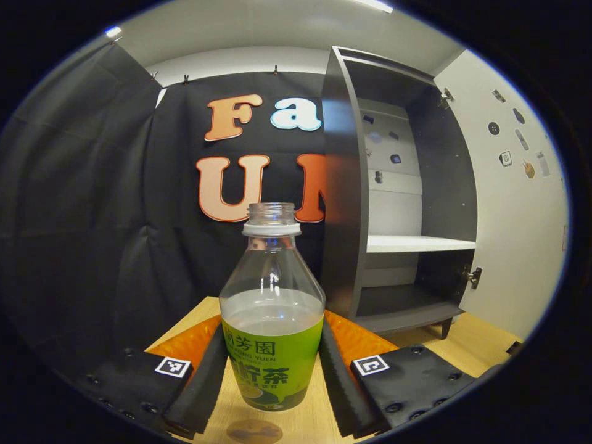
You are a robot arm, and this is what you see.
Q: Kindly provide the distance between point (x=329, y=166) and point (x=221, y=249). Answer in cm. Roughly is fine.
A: 58 cm
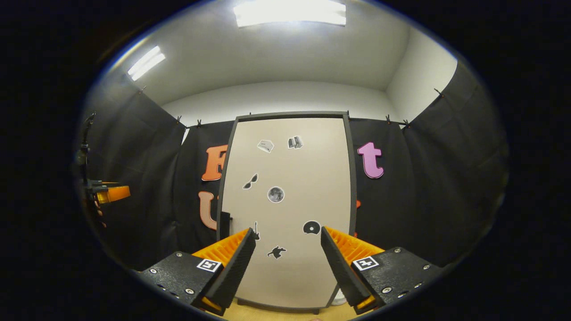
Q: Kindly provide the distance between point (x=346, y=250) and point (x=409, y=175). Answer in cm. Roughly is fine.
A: 117 cm
